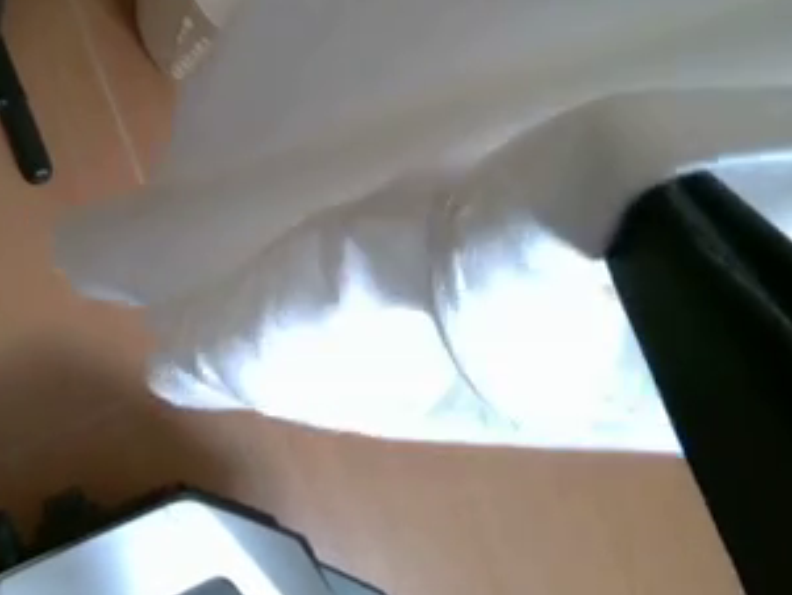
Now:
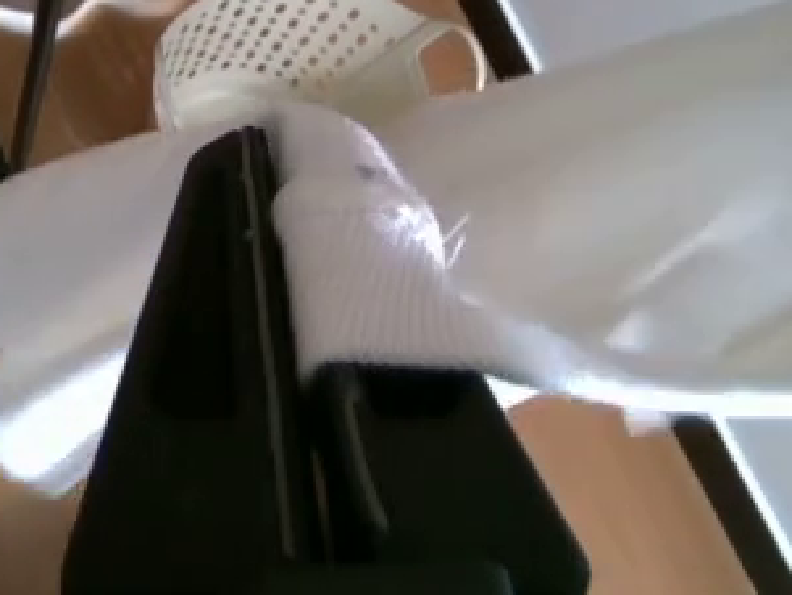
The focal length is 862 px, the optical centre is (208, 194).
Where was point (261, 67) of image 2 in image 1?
out of view
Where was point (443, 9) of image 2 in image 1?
out of view
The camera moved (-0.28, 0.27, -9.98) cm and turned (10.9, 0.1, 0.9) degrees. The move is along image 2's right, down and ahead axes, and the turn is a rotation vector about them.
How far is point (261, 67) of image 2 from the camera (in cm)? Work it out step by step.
In image 1: out of view, so can't triangulate
Depth ≈ 145.1 cm
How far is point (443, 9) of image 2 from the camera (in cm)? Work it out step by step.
In image 1: out of view, so can't triangulate
Depth ≈ 169.2 cm
